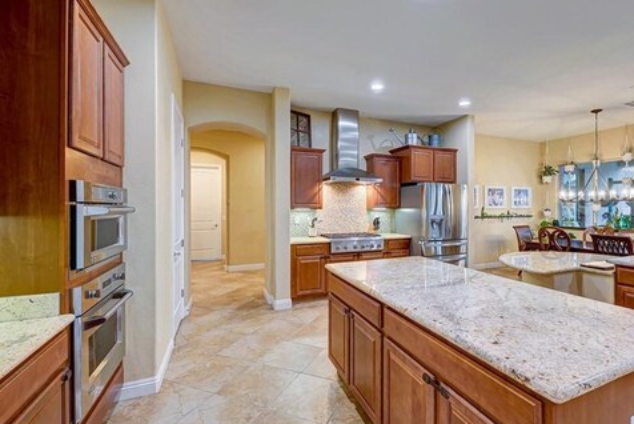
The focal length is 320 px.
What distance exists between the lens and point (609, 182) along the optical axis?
5.75 meters

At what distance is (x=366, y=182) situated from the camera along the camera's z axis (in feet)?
16.3

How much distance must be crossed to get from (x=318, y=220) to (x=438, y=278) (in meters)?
3.31

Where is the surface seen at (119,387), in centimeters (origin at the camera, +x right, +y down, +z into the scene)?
(-127, 115, 231)

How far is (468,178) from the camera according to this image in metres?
5.10

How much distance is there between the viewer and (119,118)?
7.42ft

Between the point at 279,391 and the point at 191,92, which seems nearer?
the point at 279,391

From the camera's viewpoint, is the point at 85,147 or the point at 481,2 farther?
the point at 481,2

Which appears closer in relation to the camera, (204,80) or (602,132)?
(204,80)

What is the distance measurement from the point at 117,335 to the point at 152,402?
1.91ft

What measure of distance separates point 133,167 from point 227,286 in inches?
141

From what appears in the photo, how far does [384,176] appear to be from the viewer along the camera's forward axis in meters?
5.22

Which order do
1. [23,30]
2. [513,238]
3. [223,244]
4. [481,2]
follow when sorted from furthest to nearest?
1. [223,244]
2. [513,238]
3. [481,2]
4. [23,30]

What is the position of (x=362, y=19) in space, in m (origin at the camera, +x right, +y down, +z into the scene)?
(0.41, -1.60, 2.61)

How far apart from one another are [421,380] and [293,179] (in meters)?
3.68

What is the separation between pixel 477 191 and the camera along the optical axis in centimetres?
652

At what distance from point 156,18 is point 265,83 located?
170 centimetres

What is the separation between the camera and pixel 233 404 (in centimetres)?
231

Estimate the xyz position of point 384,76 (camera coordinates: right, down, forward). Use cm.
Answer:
(84, -163, 376)

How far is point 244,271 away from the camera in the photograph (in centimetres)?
677

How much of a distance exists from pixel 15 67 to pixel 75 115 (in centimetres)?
28

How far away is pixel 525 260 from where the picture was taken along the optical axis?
3053mm

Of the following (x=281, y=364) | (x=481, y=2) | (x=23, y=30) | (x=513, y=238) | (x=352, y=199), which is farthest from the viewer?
(x=513, y=238)
